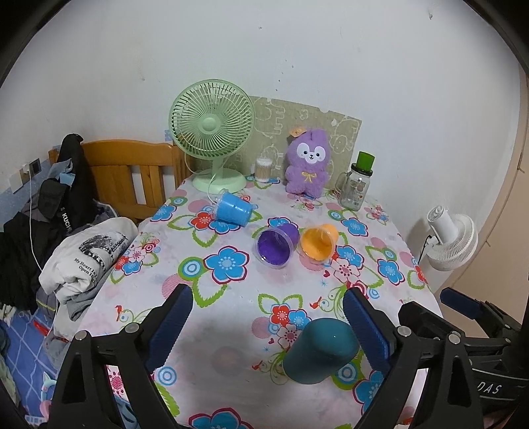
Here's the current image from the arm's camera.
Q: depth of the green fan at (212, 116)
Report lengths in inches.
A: The distance from the camera to the green fan at (212, 116) is 16.2in.
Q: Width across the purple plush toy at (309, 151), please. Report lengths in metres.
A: The breadth of the purple plush toy at (309, 151) is about 0.124m.
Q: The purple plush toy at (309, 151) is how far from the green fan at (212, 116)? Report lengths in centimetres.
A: A straight line from the green fan at (212, 116) to the purple plush toy at (309, 151) would be 31.8cm long.
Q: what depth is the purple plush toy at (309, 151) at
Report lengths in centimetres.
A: The camera sees the purple plush toy at (309, 151) at a depth of 59.1cm.
